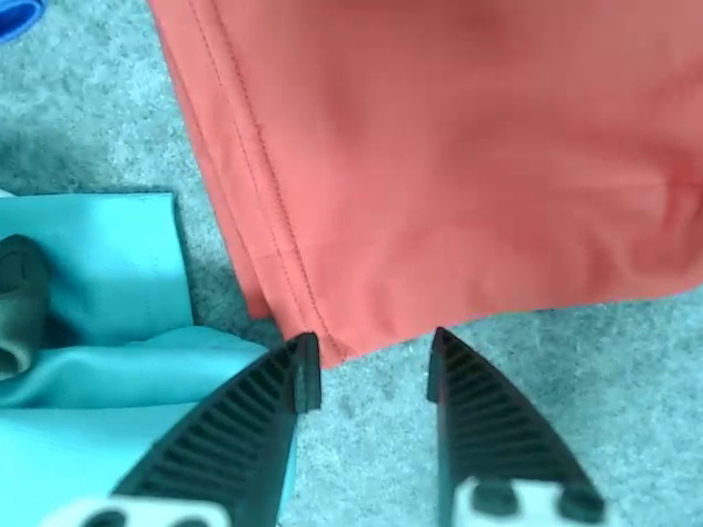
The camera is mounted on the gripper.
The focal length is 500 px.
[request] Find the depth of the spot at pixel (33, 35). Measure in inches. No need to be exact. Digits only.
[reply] 6
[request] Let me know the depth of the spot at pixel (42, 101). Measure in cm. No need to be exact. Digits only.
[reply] 17
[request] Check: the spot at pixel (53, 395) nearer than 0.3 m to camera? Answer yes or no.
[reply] yes
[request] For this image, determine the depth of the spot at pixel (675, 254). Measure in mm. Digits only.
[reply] 198
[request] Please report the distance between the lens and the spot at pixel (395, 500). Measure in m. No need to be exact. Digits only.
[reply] 0.25
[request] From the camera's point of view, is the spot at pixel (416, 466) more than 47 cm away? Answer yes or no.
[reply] no
